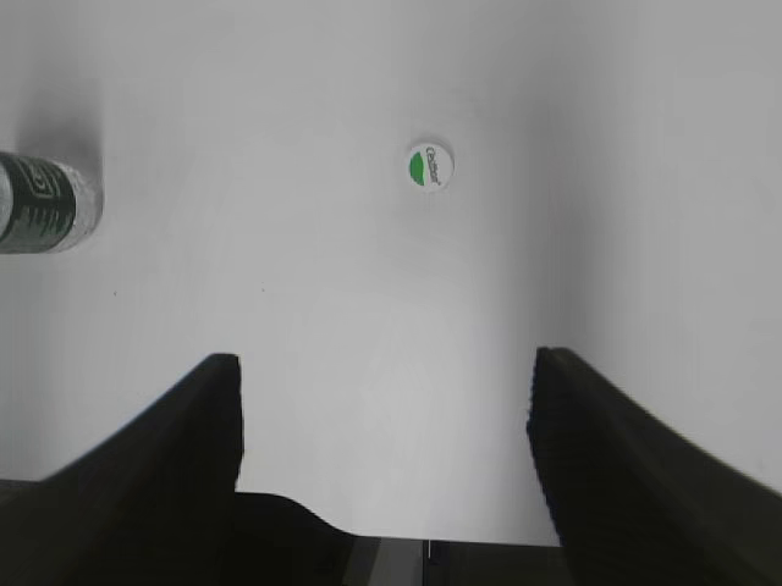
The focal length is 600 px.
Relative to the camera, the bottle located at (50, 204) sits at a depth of 34 cm.
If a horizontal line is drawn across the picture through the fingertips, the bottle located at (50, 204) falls above it.
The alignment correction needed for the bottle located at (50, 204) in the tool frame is 19 cm left and 3 cm down.
